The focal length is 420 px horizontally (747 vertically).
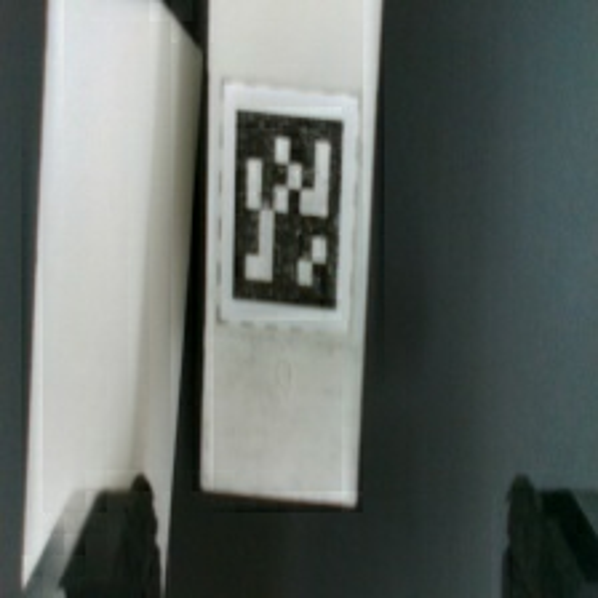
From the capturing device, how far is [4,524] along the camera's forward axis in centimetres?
11.3

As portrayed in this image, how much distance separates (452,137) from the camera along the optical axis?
0.103 m

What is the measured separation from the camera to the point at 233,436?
0.270ft

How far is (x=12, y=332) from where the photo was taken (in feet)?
0.357

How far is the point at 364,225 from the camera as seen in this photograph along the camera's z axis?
3.14 inches

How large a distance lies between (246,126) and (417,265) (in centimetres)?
5.0

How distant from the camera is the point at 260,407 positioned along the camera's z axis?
0.270 feet

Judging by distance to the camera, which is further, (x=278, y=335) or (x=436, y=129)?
(x=436, y=129)

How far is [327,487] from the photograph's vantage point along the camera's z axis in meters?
0.083

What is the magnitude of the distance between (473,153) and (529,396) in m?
0.039

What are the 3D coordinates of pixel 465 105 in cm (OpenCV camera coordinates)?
(3.9, -2.6, 10.3)

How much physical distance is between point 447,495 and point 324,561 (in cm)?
3.4

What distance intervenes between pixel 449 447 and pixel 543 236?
38 millimetres

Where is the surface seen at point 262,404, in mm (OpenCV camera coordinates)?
(-8, 12, 82)

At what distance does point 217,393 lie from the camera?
8.2 cm

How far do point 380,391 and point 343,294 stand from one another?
0.112 feet

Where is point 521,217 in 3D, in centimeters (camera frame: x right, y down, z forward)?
(5.4, -1.1, 10.5)

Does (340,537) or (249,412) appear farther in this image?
(340,537)

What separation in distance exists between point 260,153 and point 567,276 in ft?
0.266

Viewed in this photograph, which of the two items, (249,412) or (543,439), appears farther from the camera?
(543,439)

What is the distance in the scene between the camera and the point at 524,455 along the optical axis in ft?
0.366
